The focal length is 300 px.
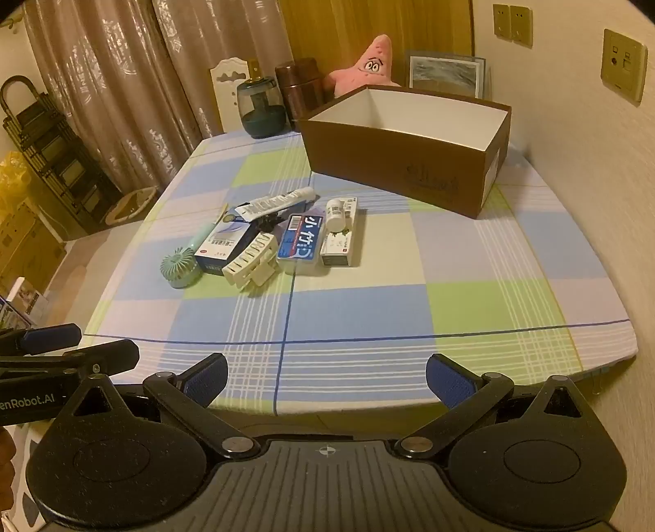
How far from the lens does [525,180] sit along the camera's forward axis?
1.528 ft

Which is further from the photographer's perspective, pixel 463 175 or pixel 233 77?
pixel 233 77

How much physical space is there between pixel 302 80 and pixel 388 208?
44.1 centimetres

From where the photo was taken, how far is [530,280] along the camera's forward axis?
13.26 inches

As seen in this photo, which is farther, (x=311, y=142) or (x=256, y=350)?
(x=311, y=142)

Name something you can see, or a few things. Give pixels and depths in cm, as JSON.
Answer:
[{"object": "open brown box", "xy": [403, 172], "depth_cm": 44.8}, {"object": "blue-and-white box", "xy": [221, 246], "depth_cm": 42.7}, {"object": "white tube", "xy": [278, 204], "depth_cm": 48.3}, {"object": "small white carton", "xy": [338, 246], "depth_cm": 40.1}, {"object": "blue flat pack", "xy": [301, 242], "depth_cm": 40.3}, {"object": "mint hand fan", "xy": [180, 266], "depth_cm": 42.7}]

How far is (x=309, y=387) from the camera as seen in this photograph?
0.312m

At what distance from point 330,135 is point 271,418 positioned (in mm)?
441

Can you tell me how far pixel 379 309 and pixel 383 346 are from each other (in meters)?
0.050

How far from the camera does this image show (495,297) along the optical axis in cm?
33.4

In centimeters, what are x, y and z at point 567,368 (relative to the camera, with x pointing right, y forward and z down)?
(27.0, 25.2, 9.5)

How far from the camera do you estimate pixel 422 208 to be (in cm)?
46.0

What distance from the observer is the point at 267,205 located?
0.478m

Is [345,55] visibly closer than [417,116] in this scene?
No

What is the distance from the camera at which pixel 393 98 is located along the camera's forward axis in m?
0.586

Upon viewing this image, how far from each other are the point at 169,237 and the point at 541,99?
0.772 m

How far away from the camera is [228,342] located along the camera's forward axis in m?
0.365

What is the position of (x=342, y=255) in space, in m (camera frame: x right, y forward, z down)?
(0.021, 0.394, -0.036)
